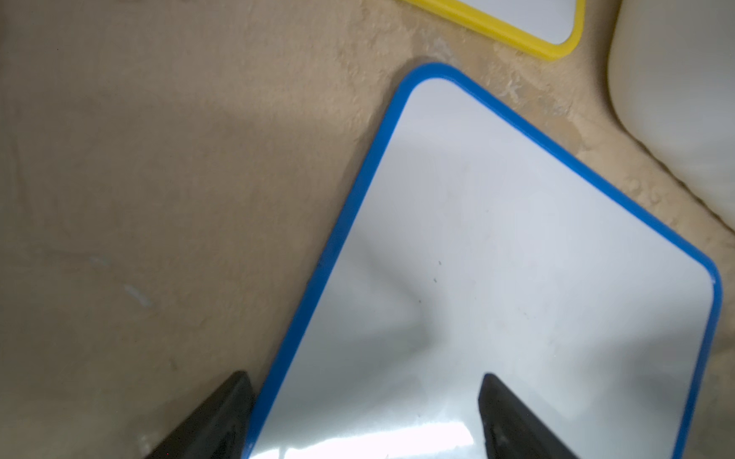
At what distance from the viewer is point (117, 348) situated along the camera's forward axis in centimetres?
7.5

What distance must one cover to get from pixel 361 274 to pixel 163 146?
6.7 cm

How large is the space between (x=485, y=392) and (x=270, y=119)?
107 millimetres

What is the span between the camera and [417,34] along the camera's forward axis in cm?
10.0

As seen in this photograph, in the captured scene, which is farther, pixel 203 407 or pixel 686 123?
pixel 686 123

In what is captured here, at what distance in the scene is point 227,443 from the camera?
3.24 inches

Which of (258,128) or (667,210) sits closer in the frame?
(258,128)

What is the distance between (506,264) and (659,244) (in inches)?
3.93

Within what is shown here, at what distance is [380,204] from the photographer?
0.10m

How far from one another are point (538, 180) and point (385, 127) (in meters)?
0.07

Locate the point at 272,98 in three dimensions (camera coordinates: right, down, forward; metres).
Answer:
(-0.029, -0.037, 0.087)

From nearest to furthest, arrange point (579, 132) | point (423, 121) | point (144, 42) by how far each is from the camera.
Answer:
point (144, 42) → point (423, 121) → point (579, 132)

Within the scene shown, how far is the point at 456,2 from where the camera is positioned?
0.10 meters

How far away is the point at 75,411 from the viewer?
7.2 cm

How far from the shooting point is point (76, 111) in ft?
0.24

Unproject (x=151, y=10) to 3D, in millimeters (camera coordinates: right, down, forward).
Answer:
(-58, -56, 76)

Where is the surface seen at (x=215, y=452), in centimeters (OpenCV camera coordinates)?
(-4.2, 5.8, 7.8)

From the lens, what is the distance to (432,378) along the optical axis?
0.10 meters

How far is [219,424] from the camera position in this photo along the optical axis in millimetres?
76

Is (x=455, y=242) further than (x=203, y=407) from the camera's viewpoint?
Yes

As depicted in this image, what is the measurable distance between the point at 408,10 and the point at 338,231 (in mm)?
77

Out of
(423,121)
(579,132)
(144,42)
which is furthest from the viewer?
(579,132)

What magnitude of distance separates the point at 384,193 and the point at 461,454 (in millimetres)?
99
